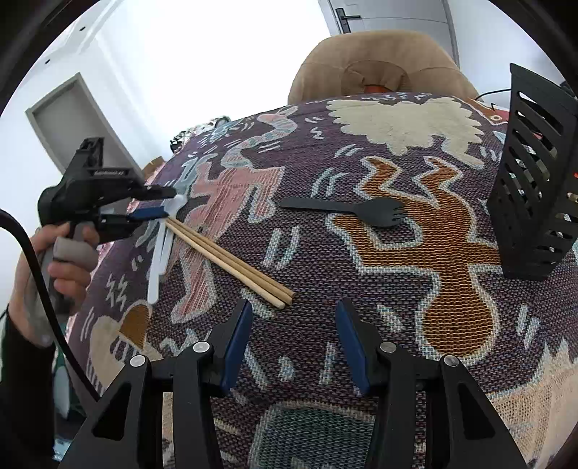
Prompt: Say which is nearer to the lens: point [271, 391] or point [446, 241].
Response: Point [271, 391] is closest.

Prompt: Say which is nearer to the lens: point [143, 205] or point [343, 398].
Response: Point [343, 398] is closest.

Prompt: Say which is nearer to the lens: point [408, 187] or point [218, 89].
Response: Point [408, 187] is closest.

